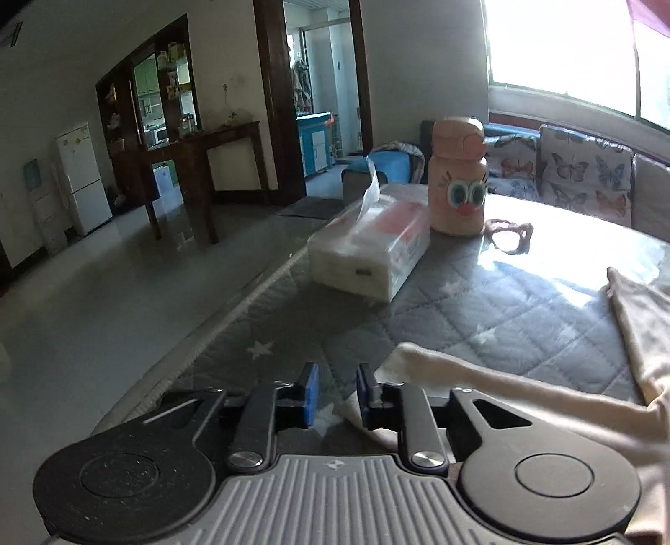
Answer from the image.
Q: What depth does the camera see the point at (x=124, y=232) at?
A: roughly 2.8 metres
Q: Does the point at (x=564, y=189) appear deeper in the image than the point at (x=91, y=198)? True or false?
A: false
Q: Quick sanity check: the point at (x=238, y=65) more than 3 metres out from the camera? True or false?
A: false
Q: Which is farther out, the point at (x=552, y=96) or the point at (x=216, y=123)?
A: the point at (x=216, y=123)
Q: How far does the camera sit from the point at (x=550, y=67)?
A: roughly 1.5 metres
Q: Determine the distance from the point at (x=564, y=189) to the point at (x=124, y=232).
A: roughly 3.8 metres
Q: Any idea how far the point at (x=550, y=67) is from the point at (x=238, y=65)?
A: roughly 2.5 metres
